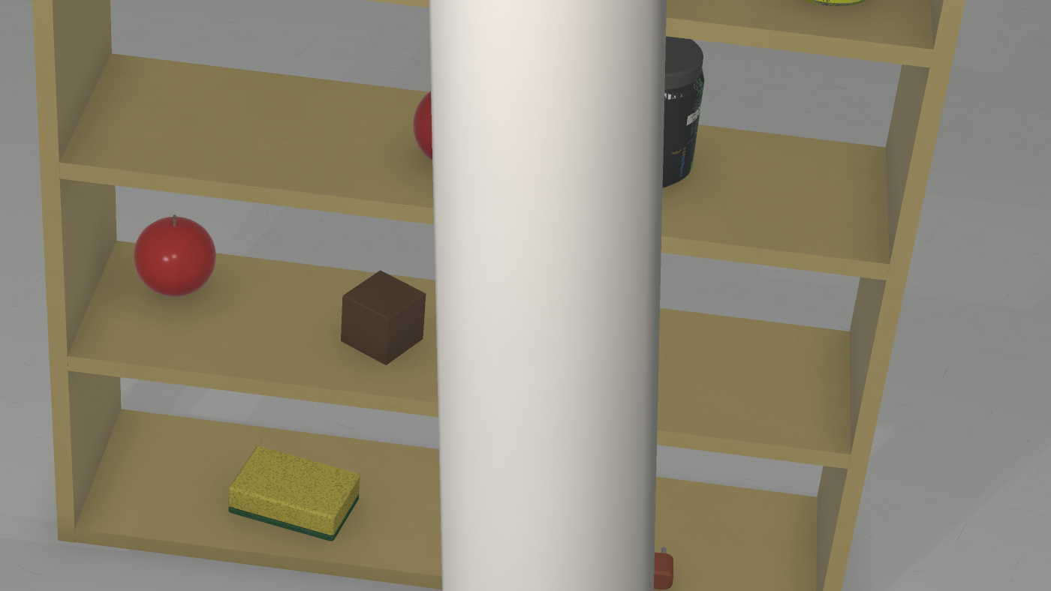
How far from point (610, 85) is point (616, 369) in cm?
8.6

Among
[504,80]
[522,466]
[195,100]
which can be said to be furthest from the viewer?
[195,100]

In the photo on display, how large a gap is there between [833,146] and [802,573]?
0.39 metres

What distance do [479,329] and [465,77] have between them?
0.243ft

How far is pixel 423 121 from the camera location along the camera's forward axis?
6.163ft

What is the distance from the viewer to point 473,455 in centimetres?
69.4

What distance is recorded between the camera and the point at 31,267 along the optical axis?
2.42 metres

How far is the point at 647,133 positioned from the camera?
0.66m

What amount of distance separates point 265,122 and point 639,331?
4.233 ft

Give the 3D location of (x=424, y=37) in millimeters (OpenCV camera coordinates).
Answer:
(-118, -303, 2848)

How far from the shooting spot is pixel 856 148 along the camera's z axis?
1.98 metres

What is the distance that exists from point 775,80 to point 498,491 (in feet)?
7.15

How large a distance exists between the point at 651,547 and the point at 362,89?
4.266 feet

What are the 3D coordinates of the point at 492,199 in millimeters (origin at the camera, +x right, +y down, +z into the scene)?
(-9, -26, 655)

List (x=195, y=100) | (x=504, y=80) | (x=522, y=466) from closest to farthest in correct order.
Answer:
(x=504, y=80) < (x=522, y=466) < (x=195, y=100)

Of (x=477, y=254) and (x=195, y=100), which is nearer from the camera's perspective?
(x=477, y=254)

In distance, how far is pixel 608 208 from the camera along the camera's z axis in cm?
65.6

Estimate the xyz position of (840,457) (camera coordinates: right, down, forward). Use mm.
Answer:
(255, 131, 1962)

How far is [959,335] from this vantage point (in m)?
2.45

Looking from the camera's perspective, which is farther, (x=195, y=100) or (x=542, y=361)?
(x=195, y=100)

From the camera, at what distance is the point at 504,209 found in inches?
25.74

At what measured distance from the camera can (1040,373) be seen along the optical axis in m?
2.41
